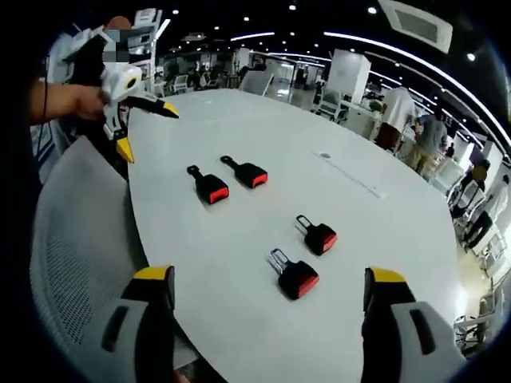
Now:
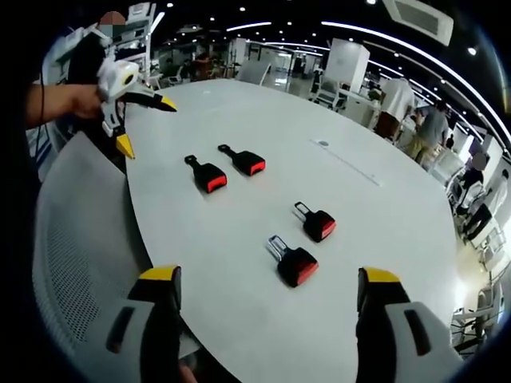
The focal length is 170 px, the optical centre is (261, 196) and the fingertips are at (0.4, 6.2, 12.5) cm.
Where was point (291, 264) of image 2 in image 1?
[292, 278]
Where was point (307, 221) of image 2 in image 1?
[309, 234]
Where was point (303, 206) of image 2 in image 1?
[305, 219]
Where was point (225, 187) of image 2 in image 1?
[227, 199]
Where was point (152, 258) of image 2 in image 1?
[150, 263]
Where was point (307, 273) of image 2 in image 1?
[308, 286]
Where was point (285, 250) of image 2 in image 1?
[286, 264]
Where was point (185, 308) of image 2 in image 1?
[183, 316]
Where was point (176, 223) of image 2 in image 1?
[177, 232]
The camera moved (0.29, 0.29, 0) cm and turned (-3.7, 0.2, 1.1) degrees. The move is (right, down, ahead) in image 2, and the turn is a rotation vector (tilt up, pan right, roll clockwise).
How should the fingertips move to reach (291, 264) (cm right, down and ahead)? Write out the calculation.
Match in image 1: (292, 278)
Lens distortion: small
Without the rotation = (292, 278) rotated by (3.7, -0.2, -1.1) degrees = (292, 264)
Shift in x = 292 - 291 = 1 px, too small to triangulate
Depth by eye ≈ 22.0 cm
Right of the camera ≈ 4.2 cm
Down from the camera ≈ 9.6 cm
From the fingertips = (right, down, depth) - fingertips = (4.2, 9.6, 22.0) - (0.4, 6.2, 12.5) = (3.8, 3.4, 9.5) cm
Is that point where the fingertips would close? no
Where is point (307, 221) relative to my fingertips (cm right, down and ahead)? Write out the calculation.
Match in image 1: (309, 234)
Lens distortion: small
Without the rotation = (309, 234) rotated by (3.7, -0.2, -1.1) degrees = (308, 222)
Shift in x = 308 - 307 = 1 px, too small to triangulate
Depth by eye ≈ 28.6 cm
Right of the camera ≈ 8.1 cm
Down from the camera ≈ 4.4 cm
From the fingertips = (right, down, depth) - fingertips = (8.1, 4.4, 28.6) - (0.4, 6.2, 12.5) = (7.7, -1.8, 16.1) cm
Is that point where the fingertips would close? no
